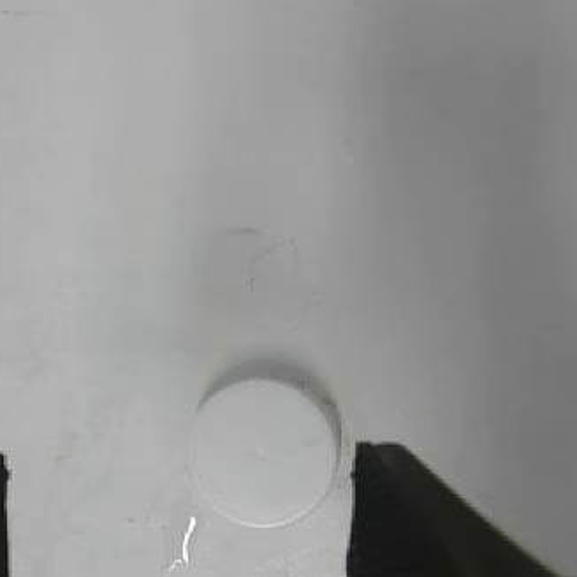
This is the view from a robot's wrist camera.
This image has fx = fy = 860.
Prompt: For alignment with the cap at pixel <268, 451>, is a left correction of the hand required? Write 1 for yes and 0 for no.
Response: 0

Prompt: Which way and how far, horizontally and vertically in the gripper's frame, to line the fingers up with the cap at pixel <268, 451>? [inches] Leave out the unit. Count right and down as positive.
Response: 1.0, 1.9

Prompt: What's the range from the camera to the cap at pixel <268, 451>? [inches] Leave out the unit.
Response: 8.8

